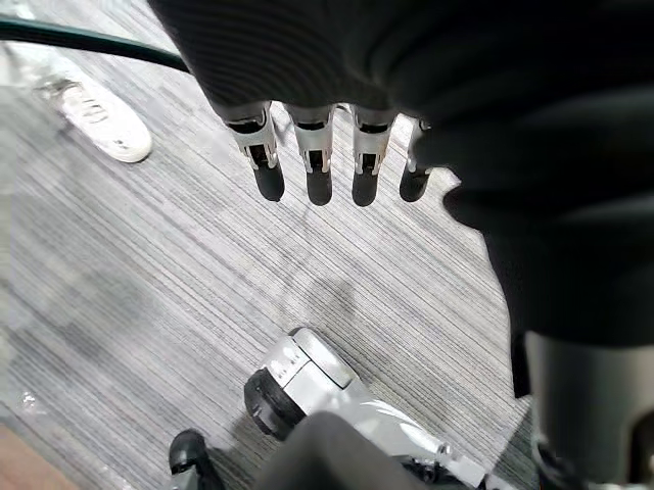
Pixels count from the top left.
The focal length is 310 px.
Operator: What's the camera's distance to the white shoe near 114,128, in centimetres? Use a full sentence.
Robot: The white shoe near 114,128 has a depth from the camera of 60.4 cm.
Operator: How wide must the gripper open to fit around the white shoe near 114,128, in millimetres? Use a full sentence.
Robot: The true width of the white shoe near 114,128 is 94 mm.
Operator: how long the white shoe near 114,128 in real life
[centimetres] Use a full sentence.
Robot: Measured end to end, the white shoe near 114,128 is approximately 22.2 cm.
